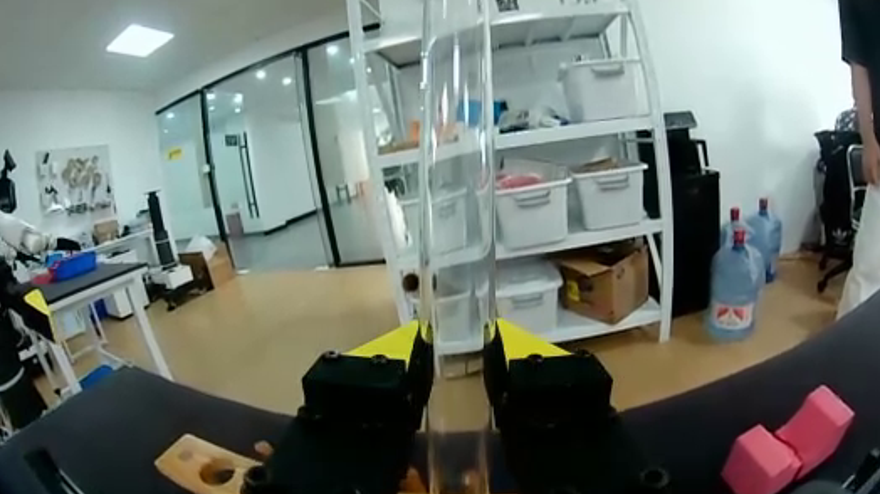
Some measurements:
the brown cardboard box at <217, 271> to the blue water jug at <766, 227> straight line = 465.8 centimeters
